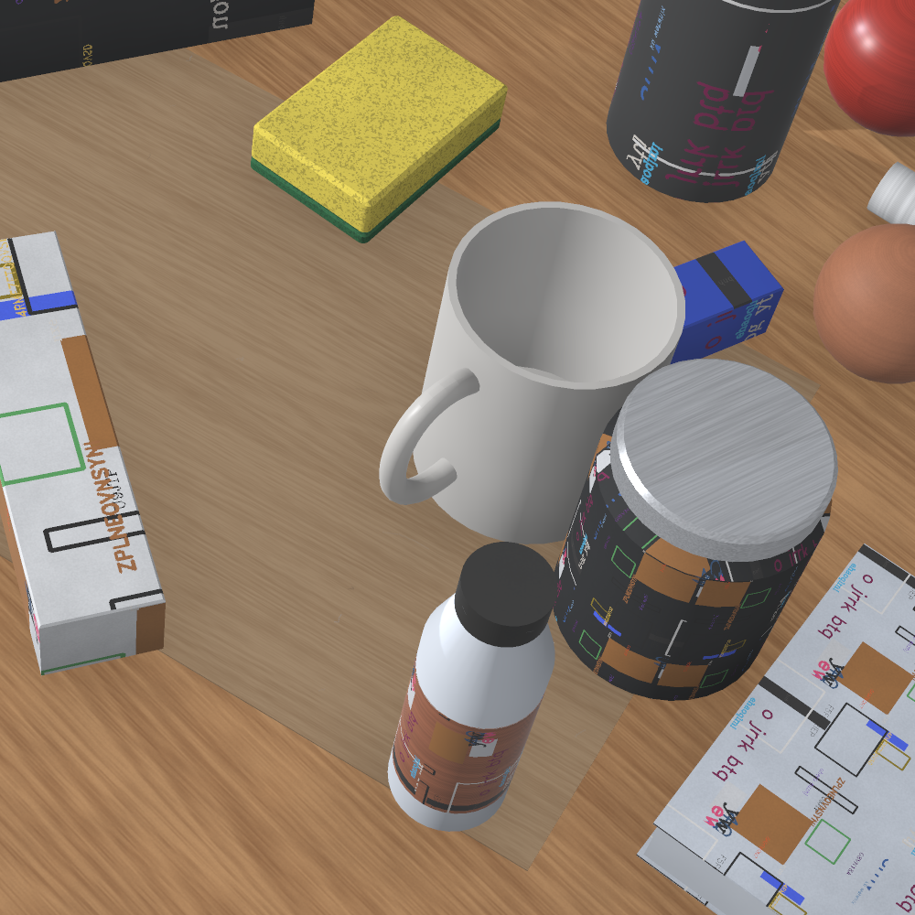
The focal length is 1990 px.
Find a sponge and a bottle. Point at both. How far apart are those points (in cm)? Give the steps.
Sponge: at (378, 128), depth ≈ 85.4 cm
Bottle: at (475, 689), depth ≈ 62.1 cm
Difference across the image ≈ 21.7 cm
Depth difference = 85.4 − 62.1 = 23.3 cm
Distance = √(difference across the image² + depth difference²) = √(21.7² + 23.3²) = 31.8 cm
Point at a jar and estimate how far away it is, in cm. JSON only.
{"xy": [694, 528], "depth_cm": 65.4}
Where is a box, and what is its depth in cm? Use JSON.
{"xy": [67, 477], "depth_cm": 72.0}
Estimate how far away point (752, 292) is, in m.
0.825
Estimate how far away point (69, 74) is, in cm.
88.2
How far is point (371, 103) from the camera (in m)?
0.861
